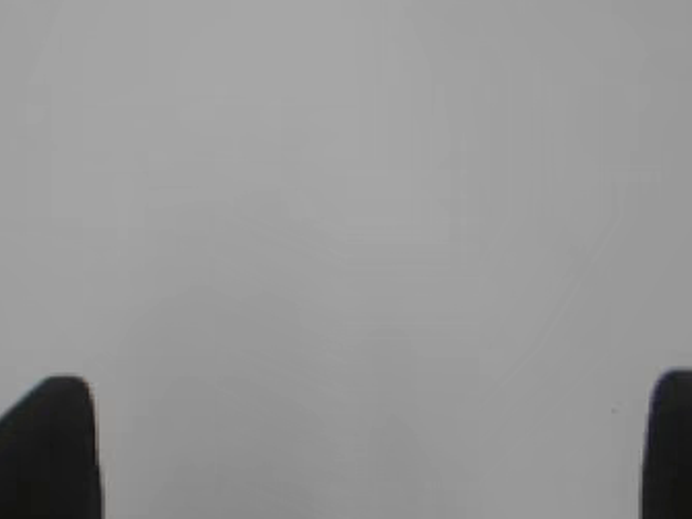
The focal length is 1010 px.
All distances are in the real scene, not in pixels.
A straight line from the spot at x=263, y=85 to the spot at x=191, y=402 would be 19 cm long.
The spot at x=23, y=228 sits 48 cm from the camera.
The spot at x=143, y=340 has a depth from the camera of 43 cm.
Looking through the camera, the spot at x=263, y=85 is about 54 cm away.
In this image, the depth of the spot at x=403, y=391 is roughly 41 cm.
